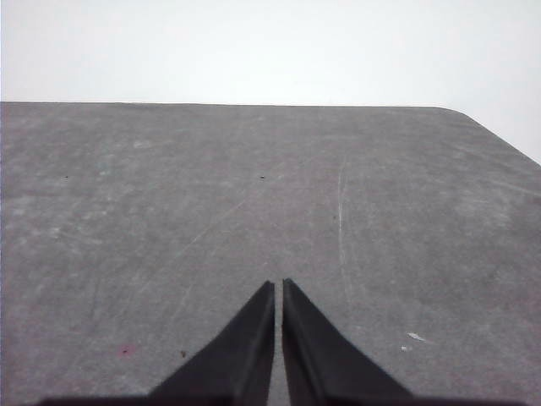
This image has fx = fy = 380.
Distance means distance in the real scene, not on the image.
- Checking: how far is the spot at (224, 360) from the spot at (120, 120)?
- About 61 centimeters
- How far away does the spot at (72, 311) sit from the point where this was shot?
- About 27 centimeters
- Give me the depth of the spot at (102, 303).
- About 28 centimeters
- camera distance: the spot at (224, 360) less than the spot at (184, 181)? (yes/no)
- Yes
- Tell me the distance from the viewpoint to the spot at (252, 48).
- About 65 centimeters
